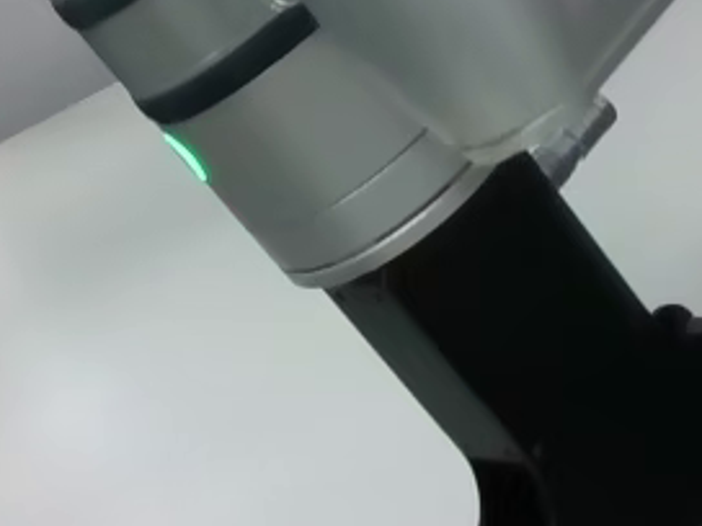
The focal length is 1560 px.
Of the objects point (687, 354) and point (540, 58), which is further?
point (687, 354)

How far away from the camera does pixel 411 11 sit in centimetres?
21.9

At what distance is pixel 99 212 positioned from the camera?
67.3 centimetres

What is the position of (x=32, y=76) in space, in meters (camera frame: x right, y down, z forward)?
(-0.165, -0.097, 0.809)

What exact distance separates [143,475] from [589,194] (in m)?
0.177

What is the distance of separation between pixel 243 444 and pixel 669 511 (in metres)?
0.228

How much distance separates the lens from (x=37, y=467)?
1.805ft

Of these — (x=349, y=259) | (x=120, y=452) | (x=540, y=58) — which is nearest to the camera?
(x=540, y=58)

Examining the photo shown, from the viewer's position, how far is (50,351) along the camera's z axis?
0.605 m

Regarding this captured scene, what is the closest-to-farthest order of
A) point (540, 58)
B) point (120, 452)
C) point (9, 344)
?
point (540, 58), point (120, 452), point (9, 344)

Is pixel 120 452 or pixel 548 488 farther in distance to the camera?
pixel 120 452

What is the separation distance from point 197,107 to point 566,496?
0.101 meters

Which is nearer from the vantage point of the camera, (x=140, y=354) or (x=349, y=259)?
(x=349, y=259)

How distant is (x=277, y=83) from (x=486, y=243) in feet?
0.160

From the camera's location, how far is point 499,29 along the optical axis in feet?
0.724

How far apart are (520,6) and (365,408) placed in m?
0.288

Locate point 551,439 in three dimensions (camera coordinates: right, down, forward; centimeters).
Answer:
(3.7, 3.2, 28.7)

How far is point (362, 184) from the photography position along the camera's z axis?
0.847ft

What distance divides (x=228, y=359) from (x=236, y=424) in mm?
37

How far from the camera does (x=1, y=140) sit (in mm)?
825

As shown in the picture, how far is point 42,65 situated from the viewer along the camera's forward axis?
80.6cm

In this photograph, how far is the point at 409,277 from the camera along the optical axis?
26.7 cm

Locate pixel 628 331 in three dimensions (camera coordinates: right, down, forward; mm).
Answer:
(52, 13, 292)
